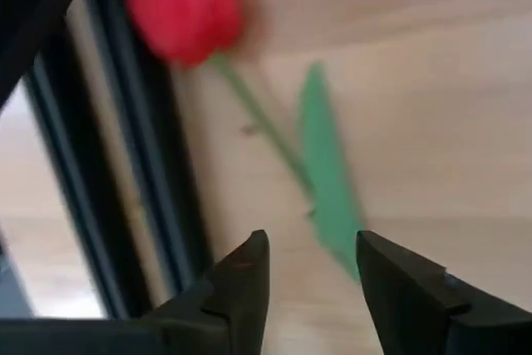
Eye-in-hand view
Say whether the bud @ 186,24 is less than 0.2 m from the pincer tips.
Yep.
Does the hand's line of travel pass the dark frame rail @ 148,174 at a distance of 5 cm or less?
Nope.
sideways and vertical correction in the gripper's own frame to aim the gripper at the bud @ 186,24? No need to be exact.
The gripper should go 0.05 m left and 0.07 m up.
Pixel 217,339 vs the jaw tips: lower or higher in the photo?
In the photo, pixel 217,339 appears lower than the jaw tips.
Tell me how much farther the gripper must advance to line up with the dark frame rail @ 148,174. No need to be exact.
Something like 0.07 m.
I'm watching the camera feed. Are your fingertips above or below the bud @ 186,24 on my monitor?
In the 2D image, the fingertips are below the bud @ 186,24.
